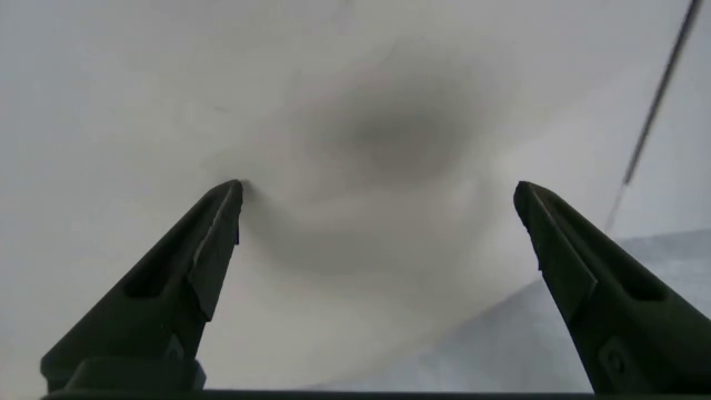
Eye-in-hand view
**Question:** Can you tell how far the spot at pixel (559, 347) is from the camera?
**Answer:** around 58.0 cm

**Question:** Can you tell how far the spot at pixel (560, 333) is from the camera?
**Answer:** around 58.9 cm

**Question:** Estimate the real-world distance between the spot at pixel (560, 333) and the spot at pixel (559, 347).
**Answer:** around 2.1 cm

